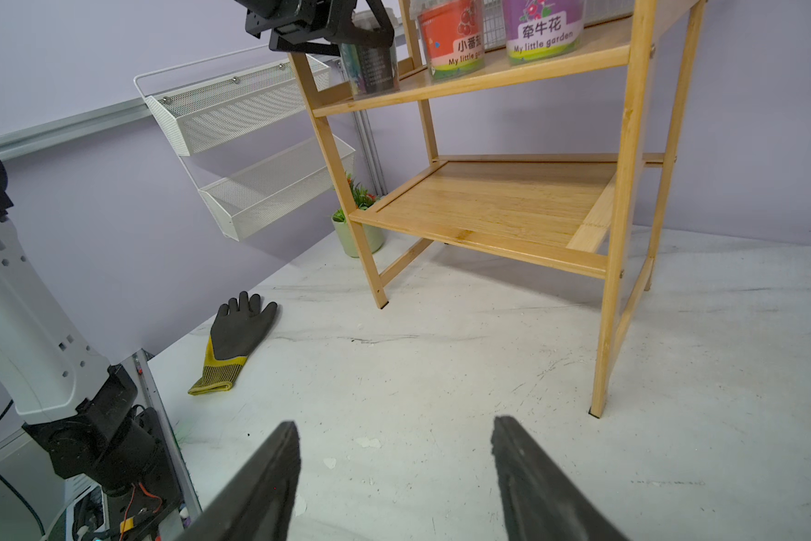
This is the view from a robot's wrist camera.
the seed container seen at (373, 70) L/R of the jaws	left
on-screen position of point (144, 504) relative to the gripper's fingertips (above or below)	below
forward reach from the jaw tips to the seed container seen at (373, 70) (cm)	30.2
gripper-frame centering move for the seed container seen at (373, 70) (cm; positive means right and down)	(-2.5, -10.7)
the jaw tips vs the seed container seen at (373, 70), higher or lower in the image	lower
